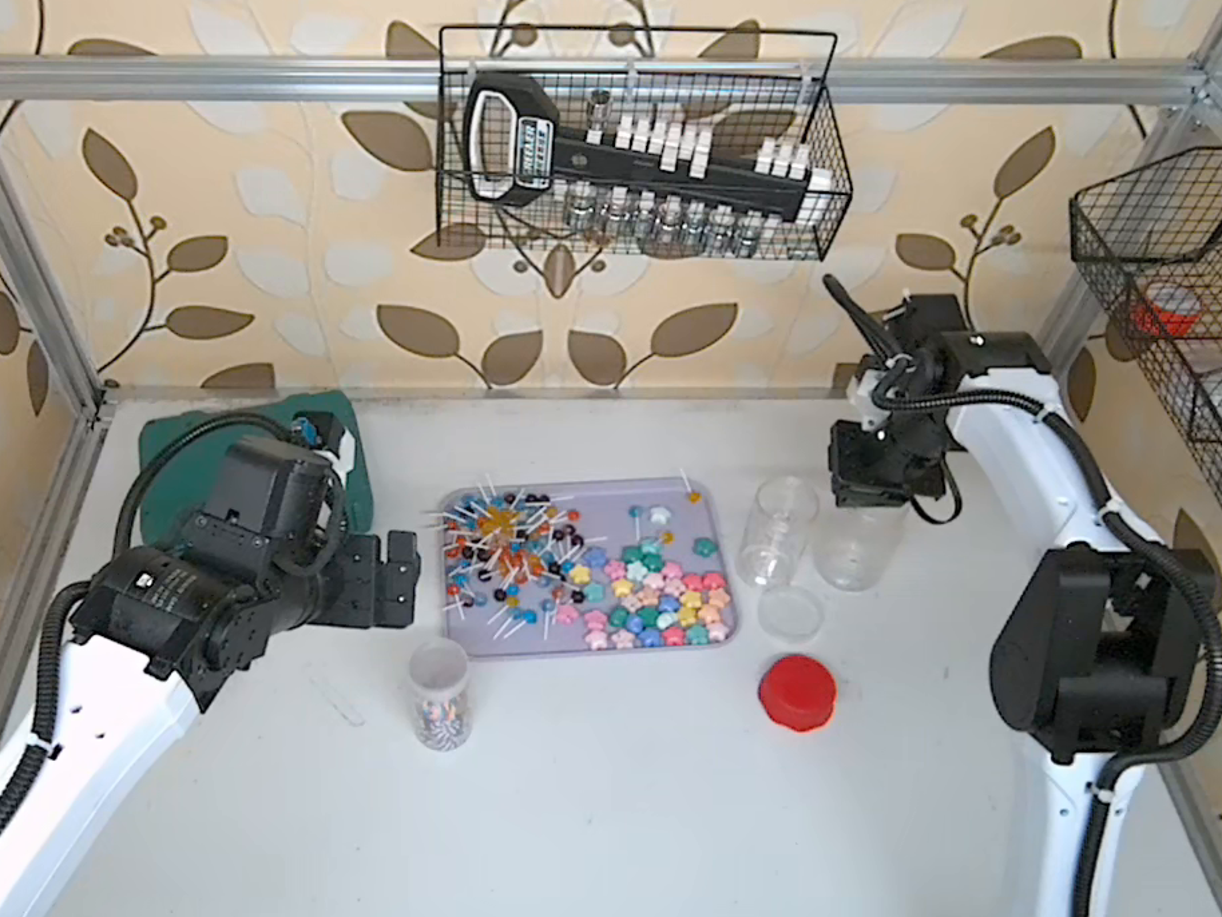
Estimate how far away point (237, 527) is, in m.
0.552
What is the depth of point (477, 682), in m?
0.992
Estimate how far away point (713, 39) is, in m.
0.917
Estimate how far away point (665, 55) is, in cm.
93.0
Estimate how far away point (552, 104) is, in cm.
84.7
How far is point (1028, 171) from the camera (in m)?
1.022
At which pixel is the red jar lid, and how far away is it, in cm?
(794, 690), 96.0 cm
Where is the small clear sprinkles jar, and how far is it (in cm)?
(439, 671), 88.1 cm
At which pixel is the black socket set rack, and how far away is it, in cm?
(633, 183), 87.6 cm
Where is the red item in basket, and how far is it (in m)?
(1169, 310), 0.822 m
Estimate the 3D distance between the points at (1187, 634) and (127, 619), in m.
0.598
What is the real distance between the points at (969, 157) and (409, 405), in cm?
67.5
